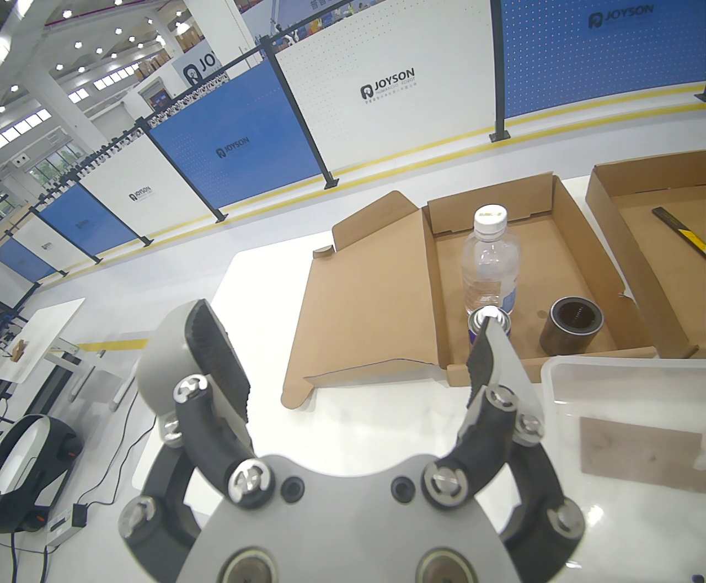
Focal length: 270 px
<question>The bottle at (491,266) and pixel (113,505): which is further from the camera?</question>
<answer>pixel (113,505)</answer>
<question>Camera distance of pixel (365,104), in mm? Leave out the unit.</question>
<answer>2029</answer>
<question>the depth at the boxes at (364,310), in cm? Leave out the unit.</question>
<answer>43.9</answer>
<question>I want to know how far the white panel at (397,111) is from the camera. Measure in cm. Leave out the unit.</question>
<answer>204.3</answer>
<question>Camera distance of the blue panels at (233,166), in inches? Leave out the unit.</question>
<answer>103.8</answer>
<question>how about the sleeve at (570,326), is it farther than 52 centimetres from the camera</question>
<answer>No.</answer>
